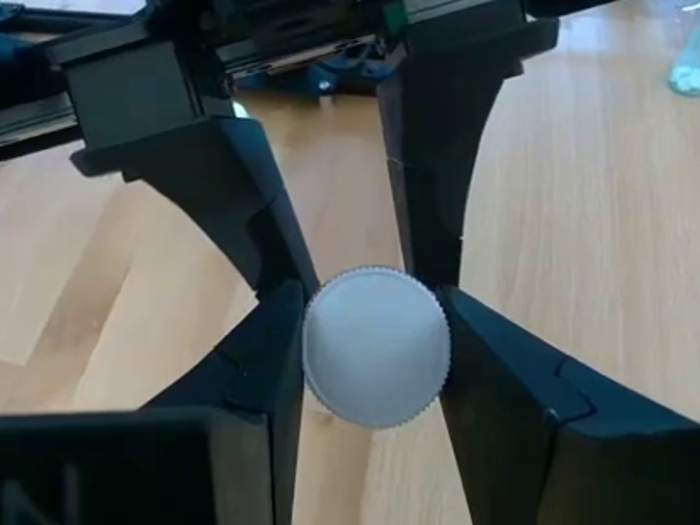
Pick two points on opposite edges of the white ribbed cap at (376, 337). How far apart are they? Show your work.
Actual span: about 2.8 cm
Edges: (376, 267), (376, 427)
Apparent span = 427 - 267 = 160 px
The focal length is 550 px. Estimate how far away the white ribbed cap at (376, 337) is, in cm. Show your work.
Depth = focal length * actual span / apparent span = 550 * 2.8 / 160 = 9.6 cm
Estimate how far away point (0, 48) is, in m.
0.106
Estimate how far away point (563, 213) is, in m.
0.284
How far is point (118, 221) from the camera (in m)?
0.481
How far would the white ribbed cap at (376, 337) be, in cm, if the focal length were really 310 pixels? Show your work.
Depth = focal length * actual span / apparent span = 310 * 2.8 / 160 = 5.4 cm
